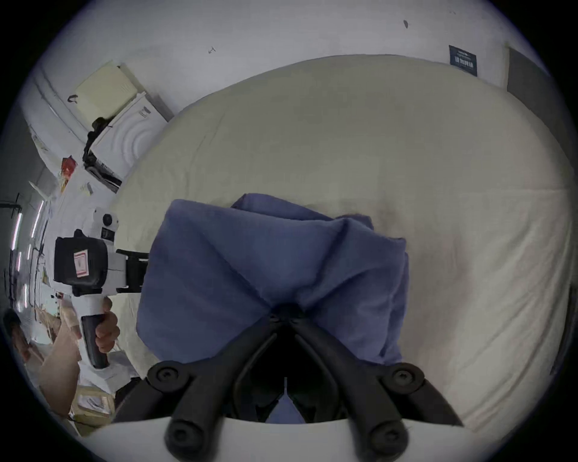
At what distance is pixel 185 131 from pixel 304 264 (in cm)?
60.3

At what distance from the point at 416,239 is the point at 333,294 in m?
0.08

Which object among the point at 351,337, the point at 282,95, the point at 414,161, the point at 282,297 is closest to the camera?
the point at 351,337

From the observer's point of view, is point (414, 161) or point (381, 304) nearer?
point (381, 304)

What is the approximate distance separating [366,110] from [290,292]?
26.1 cm

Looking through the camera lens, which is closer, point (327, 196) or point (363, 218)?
point (363, 218)

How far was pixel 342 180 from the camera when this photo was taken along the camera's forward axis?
6.07 inches

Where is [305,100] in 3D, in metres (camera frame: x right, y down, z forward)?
(0.031, -0.246, 0.258)

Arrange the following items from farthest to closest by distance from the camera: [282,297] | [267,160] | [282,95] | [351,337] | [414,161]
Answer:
1. [282,95]
2. [267,160]
3. [414,161]
4. [282,297]
5. [351,337]

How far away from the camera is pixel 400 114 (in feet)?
0.56

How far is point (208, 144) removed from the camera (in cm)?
29.6

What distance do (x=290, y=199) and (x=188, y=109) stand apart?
1107 mm

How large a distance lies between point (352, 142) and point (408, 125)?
0.298ft

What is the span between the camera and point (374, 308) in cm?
9.0

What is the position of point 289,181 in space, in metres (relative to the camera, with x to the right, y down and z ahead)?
(0.000, -0.053, 0.175)

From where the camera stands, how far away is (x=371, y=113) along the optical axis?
187mm

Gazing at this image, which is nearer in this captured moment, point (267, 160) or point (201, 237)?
point (201, 237)

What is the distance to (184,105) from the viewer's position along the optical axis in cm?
88.3

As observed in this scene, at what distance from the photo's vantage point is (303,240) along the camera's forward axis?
0.371 feet

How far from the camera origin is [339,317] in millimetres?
89

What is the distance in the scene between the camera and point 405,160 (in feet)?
0.46

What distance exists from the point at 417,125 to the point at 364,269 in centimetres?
21.1

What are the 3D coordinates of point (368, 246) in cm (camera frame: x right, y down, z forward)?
(5.1, 1.0, 10.3)
